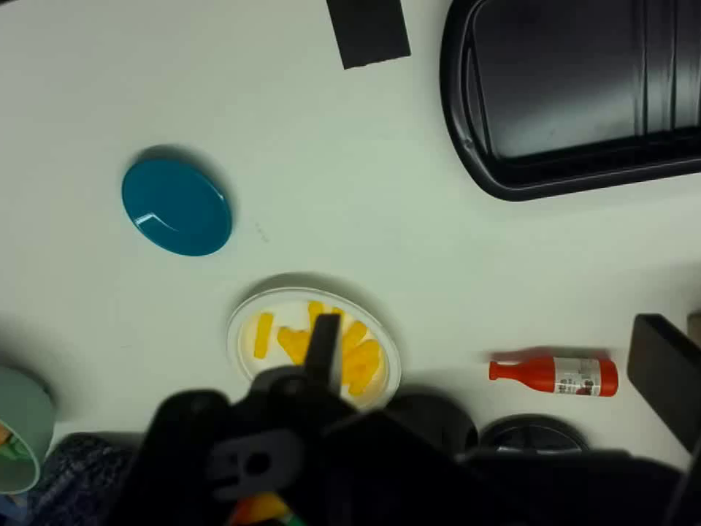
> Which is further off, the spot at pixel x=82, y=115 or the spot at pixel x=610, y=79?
The spot at pixel x=82, y=115.
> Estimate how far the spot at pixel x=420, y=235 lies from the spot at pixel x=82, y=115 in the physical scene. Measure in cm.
29.7 cm.
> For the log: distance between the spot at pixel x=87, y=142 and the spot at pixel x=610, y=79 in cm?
41.4 cm.
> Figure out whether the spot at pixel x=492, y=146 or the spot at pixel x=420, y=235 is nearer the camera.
The spot at pixel x=492, y=146.
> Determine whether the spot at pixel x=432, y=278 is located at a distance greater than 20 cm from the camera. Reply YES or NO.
YES.
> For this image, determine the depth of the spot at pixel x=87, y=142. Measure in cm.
46.6 cm.
